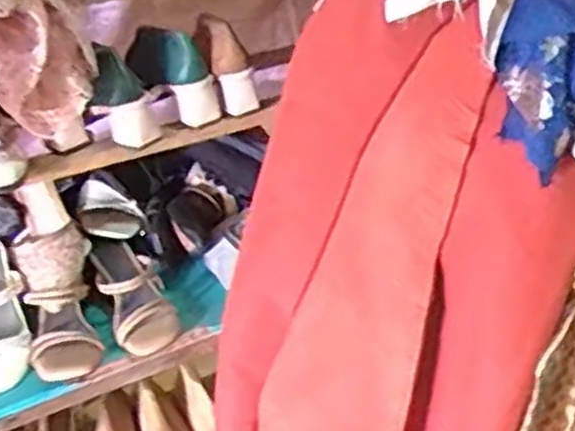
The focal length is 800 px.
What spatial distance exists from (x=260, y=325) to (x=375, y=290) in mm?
226

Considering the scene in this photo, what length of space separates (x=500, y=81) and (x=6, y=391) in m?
0.713

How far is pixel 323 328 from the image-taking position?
0.950 metres

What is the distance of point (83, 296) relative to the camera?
109.0 centimetres

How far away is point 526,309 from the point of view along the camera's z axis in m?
0.853

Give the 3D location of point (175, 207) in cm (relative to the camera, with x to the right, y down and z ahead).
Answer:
(-16.6, -1.2, 121.4)

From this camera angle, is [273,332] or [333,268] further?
[273,332]

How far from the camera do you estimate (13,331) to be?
1.094 meters

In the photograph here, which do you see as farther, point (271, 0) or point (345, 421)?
point (271, 0)

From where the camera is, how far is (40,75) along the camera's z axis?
34.65 inches

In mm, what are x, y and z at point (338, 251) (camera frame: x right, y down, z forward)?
(58, 41, 908)

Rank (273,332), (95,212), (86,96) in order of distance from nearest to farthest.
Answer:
(86,96), (273,332), (95,212)

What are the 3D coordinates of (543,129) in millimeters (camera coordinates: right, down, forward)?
(252, -85, 768)

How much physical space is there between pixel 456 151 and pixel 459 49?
0.350 feet

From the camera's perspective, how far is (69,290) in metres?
1.074

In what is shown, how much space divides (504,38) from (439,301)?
0.295m

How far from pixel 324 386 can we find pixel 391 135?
1.089 feet

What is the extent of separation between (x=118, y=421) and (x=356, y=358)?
0.657 meters

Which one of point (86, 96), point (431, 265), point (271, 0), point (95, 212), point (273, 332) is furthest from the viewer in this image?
point (271, 0)

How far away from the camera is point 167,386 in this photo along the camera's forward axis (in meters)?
1.484

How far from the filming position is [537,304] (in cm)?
84.9

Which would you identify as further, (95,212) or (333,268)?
(95,212)

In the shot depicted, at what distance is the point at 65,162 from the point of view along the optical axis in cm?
104.5
